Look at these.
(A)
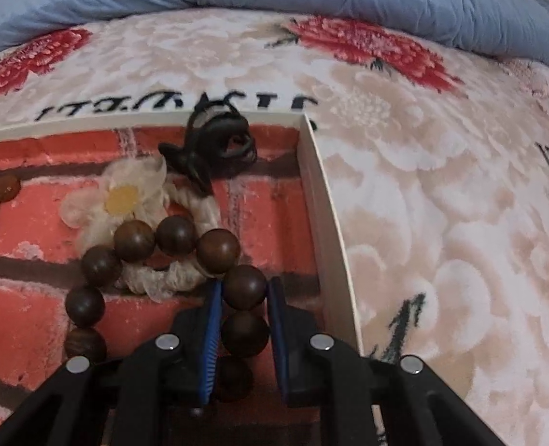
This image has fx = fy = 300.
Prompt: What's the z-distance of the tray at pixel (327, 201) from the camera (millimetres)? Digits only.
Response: 142

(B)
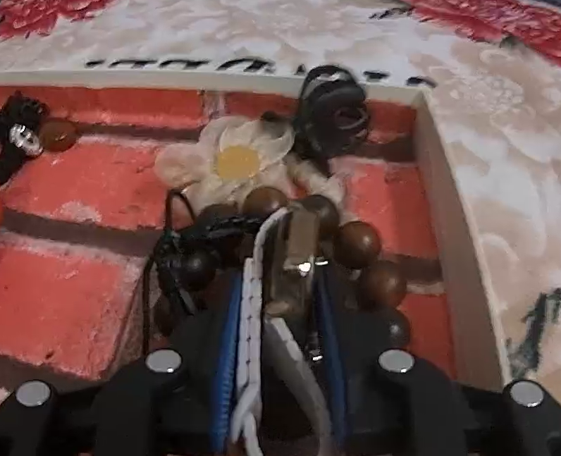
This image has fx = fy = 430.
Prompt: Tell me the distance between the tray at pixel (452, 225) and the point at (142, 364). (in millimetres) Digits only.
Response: 136

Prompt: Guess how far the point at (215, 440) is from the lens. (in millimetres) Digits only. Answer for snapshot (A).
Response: 99

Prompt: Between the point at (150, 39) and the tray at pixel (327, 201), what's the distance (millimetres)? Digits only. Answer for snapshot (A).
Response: 362

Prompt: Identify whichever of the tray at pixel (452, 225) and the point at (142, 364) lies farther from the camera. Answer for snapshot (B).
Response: tray at pixel (452, 225)

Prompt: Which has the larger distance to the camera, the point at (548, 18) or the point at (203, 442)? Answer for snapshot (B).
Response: point at (548, 18)

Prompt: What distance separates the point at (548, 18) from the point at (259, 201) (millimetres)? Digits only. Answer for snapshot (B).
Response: 512

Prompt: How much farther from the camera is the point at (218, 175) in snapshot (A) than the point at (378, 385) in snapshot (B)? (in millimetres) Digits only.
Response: 99

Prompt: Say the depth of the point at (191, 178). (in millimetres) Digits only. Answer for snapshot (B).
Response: 190

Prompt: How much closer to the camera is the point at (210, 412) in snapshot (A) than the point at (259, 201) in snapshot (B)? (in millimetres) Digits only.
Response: 57

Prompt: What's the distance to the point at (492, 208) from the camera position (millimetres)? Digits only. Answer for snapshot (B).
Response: 209

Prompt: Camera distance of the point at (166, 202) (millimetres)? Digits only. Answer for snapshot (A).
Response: 147

